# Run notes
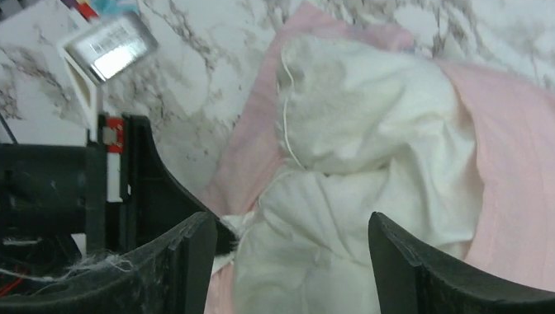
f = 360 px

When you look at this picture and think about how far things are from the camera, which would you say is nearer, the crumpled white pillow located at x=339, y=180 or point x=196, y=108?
The crumpled white pillow located at x=339, y=180.

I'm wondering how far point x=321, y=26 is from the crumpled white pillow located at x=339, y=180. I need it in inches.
~10.2in.

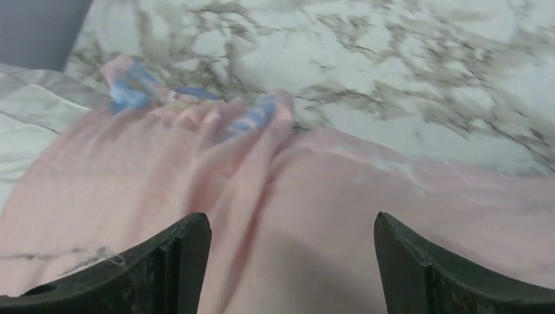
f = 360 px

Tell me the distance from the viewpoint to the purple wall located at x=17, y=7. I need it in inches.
~23.6in.

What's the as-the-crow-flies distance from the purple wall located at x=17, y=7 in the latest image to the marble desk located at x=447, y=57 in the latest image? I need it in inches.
~25.3in.

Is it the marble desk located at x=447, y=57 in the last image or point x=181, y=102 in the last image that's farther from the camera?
The marble desk located at x=447, y=57 in the last image.

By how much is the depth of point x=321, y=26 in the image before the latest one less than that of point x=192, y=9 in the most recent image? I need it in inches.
4.6in.

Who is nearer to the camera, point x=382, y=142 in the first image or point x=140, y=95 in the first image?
Point x=382, y=142 in the first image.

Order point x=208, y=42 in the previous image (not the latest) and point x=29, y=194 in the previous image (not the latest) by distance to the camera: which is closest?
Point x=29, y=194 in the previous image (not the latest).

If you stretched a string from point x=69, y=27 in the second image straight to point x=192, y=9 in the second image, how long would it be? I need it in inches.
~10.8in.

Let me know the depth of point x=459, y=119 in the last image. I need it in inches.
~14.1in.

